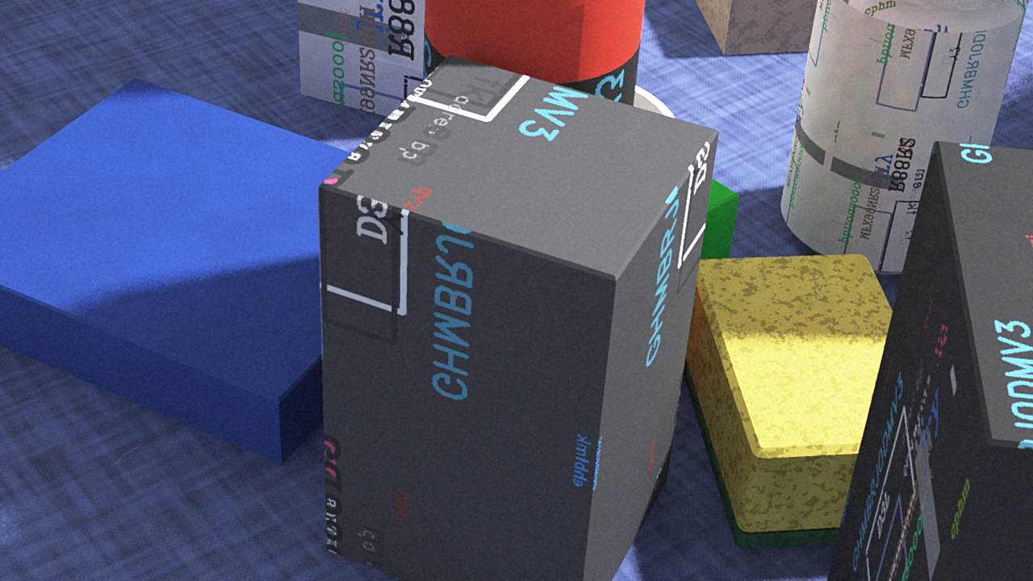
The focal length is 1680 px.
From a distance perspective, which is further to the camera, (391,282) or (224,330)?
(224,330)

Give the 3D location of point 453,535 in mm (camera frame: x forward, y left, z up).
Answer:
(438, 16, -64)

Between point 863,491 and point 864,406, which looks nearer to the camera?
point 863,491

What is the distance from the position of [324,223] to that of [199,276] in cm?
13.3

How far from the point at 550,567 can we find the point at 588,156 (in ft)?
0.348

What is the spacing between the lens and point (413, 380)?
1.349ft

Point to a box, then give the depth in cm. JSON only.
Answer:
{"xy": [506, 327], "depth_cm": 38.8}

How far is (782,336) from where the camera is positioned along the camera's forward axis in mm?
487

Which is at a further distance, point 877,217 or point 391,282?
point 877,217

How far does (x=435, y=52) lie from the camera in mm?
456

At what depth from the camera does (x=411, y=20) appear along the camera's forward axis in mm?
609

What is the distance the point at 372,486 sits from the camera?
0.440 meters

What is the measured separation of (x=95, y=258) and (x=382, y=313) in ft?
0.505

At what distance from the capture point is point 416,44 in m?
0.614

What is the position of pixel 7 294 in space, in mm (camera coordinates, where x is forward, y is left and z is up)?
(508, 153, -1)

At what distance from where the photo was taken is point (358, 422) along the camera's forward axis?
429 mm

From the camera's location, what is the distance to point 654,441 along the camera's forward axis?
1.499 ft

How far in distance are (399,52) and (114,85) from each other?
11.6 cm
